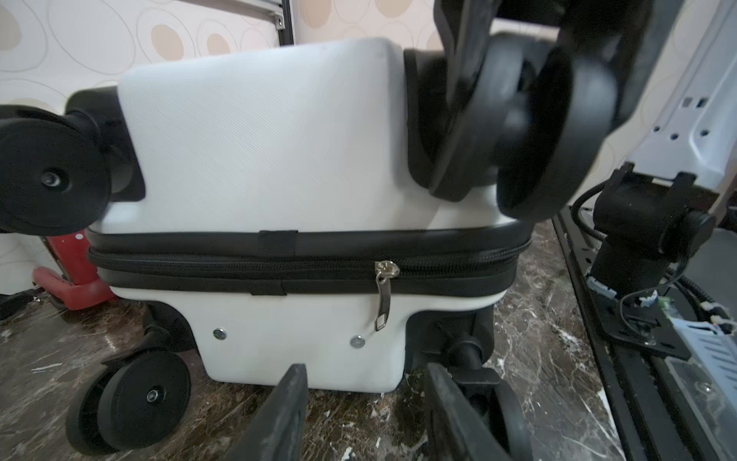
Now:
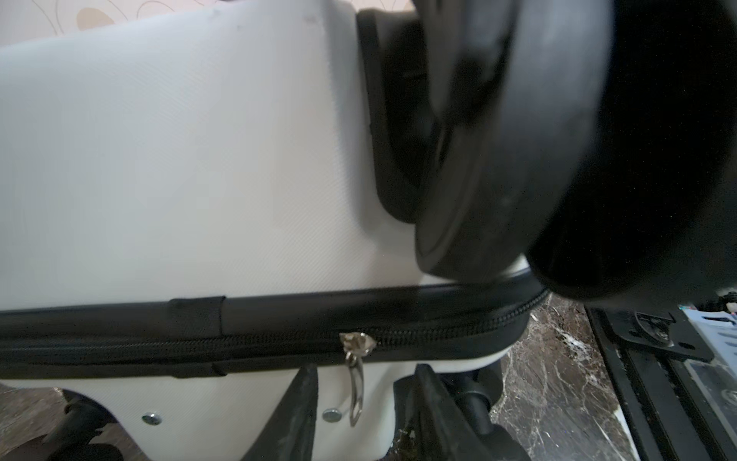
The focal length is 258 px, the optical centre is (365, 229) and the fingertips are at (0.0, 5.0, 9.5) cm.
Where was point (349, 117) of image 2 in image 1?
[395, 115]
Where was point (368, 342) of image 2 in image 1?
[394, 268]
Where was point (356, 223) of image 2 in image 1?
[392, 183]
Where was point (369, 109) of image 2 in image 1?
[408, 111]
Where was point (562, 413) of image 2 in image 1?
[552, 389]
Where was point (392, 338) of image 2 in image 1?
[411, 268]
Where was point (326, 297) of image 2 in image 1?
[366, 234]
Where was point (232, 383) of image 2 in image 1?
[288, 305]
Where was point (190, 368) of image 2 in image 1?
[264, 285]
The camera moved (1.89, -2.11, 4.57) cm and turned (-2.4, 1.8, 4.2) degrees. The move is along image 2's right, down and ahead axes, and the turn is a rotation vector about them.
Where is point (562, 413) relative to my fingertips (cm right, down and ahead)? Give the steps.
Same point in image 1: (552, 389)
Lens distortion: small
Without the rotation = (552, 389) rotated by (2.4, -1.8, -4.2) degrees = (546, 358)
Disparity in y = 358 - 413 = -55 px
Pixels from centre = 358 - 229 = 129 px
Depth = (focal length * move down - pixels from centre * move ahead) / disparity = (258 * (-2.11) - 129 * 4.57) / (-55) = (-544.38 - 589.53) / (-55) = -1133.91 / (-55) = 20.6 cm
Right of the camera: about 15.8 cm
Down from the camera: about 13.7 cm
Offset = (right, down, depth) - fingertips = (15.8, 13.7, 20.6) - (0.0, 5.0, 9.5) = (15.8, 8.7, 11.1) cm
Between the fingers? no
